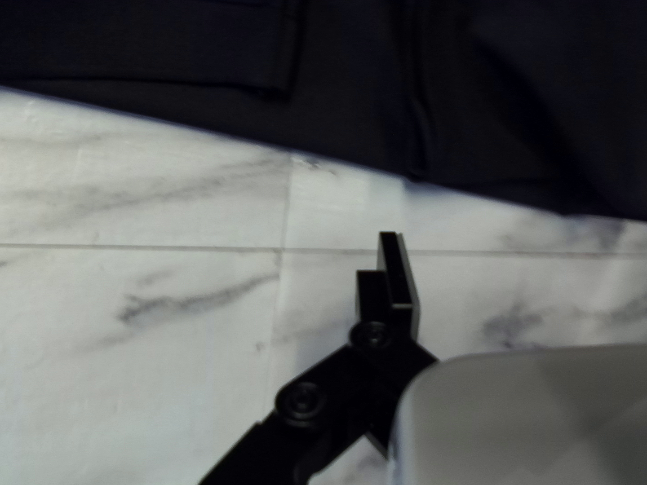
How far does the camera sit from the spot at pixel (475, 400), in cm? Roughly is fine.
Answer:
7
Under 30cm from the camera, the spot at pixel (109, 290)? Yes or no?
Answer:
Yes.
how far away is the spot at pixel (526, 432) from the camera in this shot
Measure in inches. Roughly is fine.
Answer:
3
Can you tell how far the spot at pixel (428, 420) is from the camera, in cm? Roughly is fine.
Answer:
7
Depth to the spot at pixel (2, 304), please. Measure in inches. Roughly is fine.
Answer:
7
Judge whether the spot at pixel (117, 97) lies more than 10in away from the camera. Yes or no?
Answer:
No.
